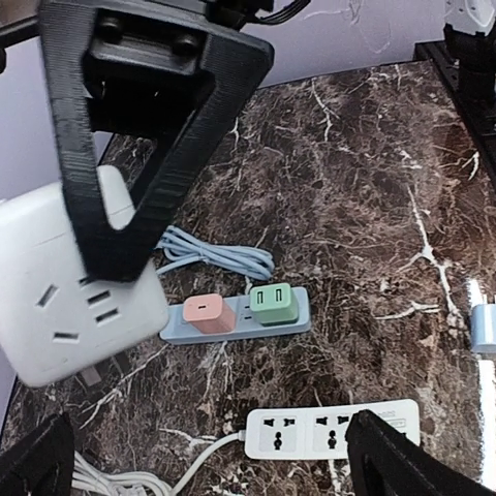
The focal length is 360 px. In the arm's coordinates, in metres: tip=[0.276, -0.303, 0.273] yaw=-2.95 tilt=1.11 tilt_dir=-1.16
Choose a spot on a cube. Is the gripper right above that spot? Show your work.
Cube: at (55, 295)
Spot straight below the gripper: (319, 458)
Gap right in the image ~ -0.031 m
Gap up in the image ~ 0.034 m
Image right, in the arm's axes = (cos(yaw), sin(yaw)) = (cos(-2.95), sin(-2.95)) = (-0.982, -0.190)
Image up, in the arm's axes = (-sin(yaw), cos(yaw)) = (0.190, -0.982)
Move = gap right * image right + gap up * image up = -0.031 * (-0.982, -0.190) + 0.034 * (0.190, -0.982) = (0.037, -0.027) m
Goal = tip + move = (0.276, -0.303) + (0.037, -0.027) = (0.313, -0.330) m
Length of the move = sqrt(0.037**2 + (-0.027)**2) = 0.046 m
Lined up (within 0.02 m)? 0.046 >= 0.02, so no
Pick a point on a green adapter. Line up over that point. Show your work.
Green adapter: at (274, 303)
Spot straight below the gripper: (319, 458)
Gap right in the image ~ -0.020 m
Gap up in the image ~ 0.140 m
Image right, in the arm's axes = (cos(yaw), sin(yaw)) = (cos(-2.95), sin(-2.95)) = (-0.982, -0.190)
Image up, in the arm's axes = (-sin(yaw), cos(yaw)) = (0.190, -0.982)
Move = gap right * image right + gap up * image up = -0.020 * (-0.982, -0.190) + 0.140 * (0.190, -0.982) = (0.046, -0.134) m
Goal = tip + move = (0.276, -0.303) + (0.046, -0.134) = (0.322, -0.437) m
Length of the move = sqrt(0.046**2 + (-0.134)**2) = 0.142 m
Lined up already (within 0.02 m)? 0.142 >= 0.02, so no
